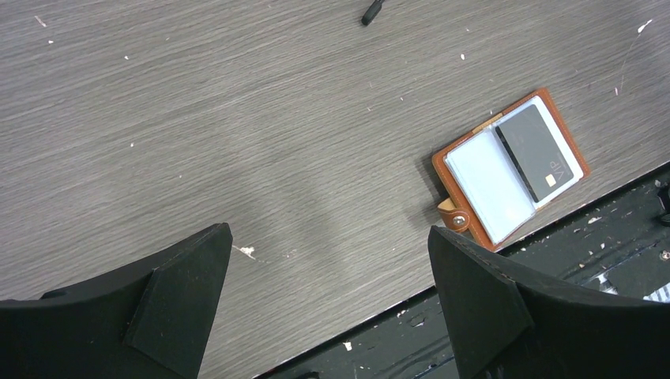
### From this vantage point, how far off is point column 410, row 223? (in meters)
0.315

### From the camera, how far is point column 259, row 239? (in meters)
0.289

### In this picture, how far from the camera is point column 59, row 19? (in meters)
0.273

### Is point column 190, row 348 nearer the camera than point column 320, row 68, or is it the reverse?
point column 190, row 348

